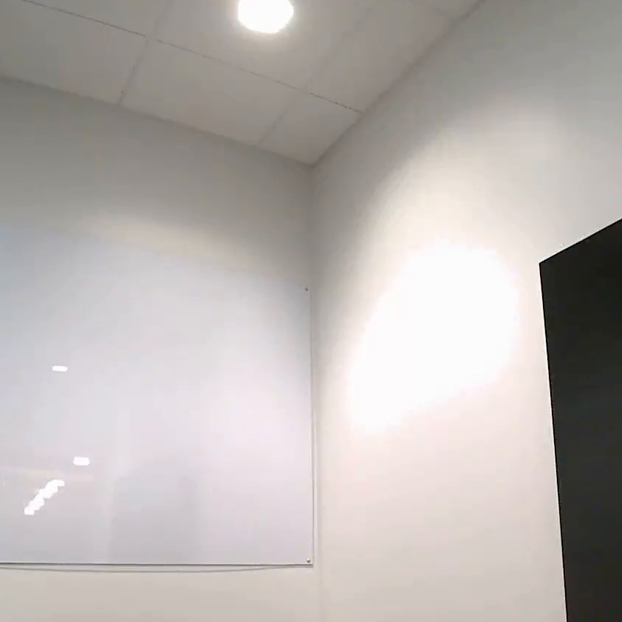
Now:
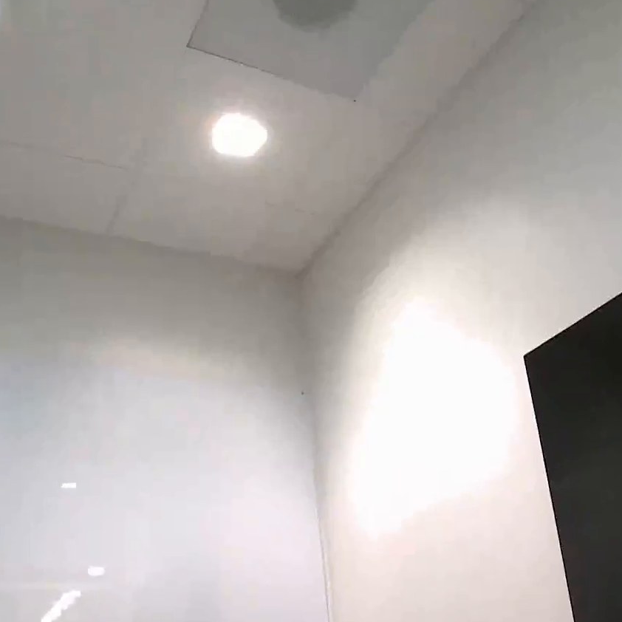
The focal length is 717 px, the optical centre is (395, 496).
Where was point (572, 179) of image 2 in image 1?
[607, 87]
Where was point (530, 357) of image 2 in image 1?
[545, 266]
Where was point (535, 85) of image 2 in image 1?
out of view
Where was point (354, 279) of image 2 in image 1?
[369, 175]
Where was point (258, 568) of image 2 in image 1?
[246, 463]
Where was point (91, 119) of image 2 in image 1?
out of view
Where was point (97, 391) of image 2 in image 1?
[95, 267]
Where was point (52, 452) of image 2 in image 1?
[45, 325]
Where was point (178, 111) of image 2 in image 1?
out of view
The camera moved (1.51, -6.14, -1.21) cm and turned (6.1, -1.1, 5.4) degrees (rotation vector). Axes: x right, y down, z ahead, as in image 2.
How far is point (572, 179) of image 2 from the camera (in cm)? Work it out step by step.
In image 1: (607, 87)
Lens distortion: too large to triangulate
Estimated depth ≈ 188.2 cm
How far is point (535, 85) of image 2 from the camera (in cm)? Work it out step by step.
In image 1: out of view, so can't triangulate
Estimated depth ≈ 201.1 cm
